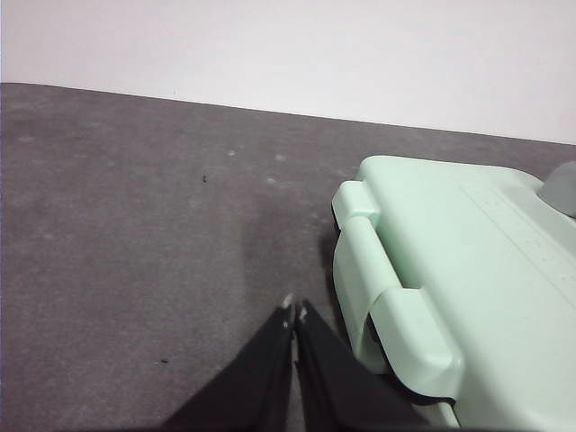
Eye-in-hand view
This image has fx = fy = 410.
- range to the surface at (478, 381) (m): 0.170
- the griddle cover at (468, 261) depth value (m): 0.230
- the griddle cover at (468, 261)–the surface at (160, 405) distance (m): 0.187
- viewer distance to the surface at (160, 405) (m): 0.224
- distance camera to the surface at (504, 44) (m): 0.689
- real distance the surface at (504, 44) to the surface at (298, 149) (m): 0.417
